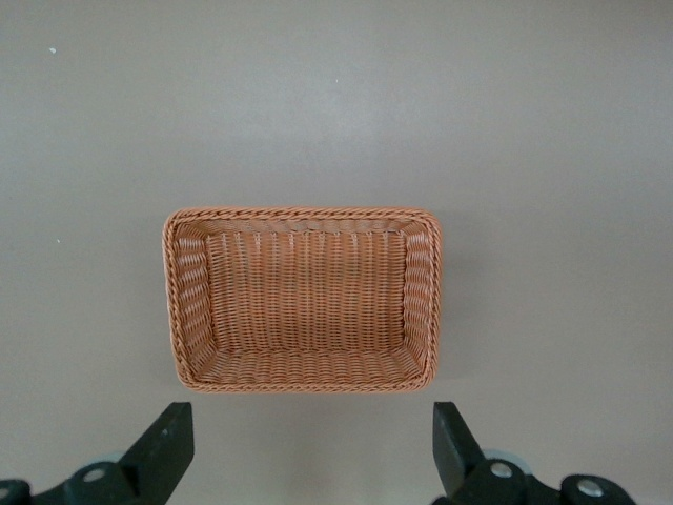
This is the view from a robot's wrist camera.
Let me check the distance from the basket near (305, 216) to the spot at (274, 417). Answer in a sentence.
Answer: The actual distance between the basket near (305, 216) and the spot at (274, 417) is close to 0.310 m.
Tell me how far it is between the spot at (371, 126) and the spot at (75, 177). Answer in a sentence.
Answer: The spot at (75, 177) lies at a distance from the spot at (371, 126) of about 0.400 m.
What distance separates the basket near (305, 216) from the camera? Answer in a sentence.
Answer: The range from the camera to the basket near (305, 216) is 0.493 m.
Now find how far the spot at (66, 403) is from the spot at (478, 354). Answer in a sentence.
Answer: The actual distance between the spot at (478, 354) and the spot at (66, 403) is close to 0.609 m.
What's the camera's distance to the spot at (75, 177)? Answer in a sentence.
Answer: The distance between the camera and the spot at (75, 177) comes out to 0.538 m.
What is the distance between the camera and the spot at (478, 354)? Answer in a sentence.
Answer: The depth of the spot at (478, 354) is 0.589 m.
